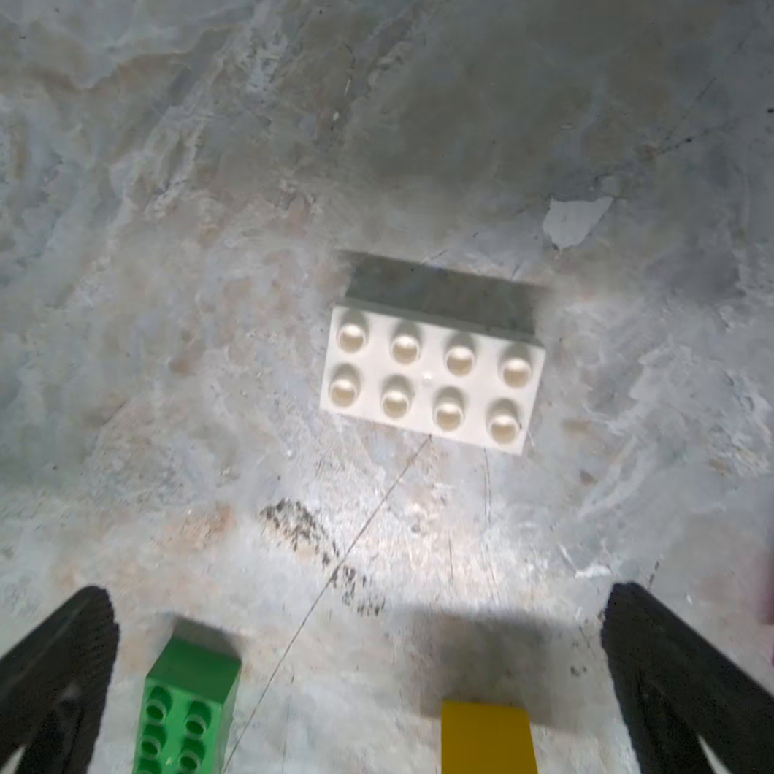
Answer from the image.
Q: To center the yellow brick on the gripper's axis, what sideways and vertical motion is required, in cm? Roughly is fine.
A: Right by 5 cm, then down by 11 cm.
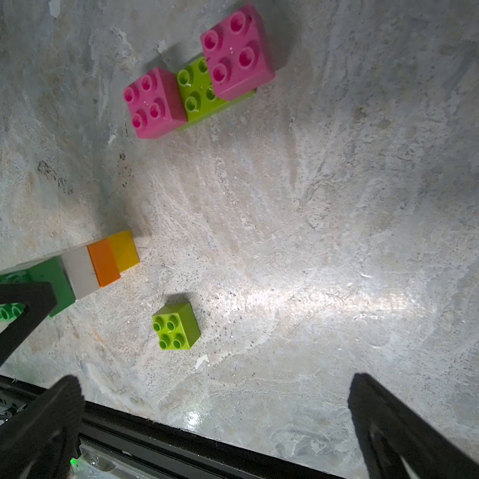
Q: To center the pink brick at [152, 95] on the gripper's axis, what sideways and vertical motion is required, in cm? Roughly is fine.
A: Left by 4 cm, then up by 9 cm.
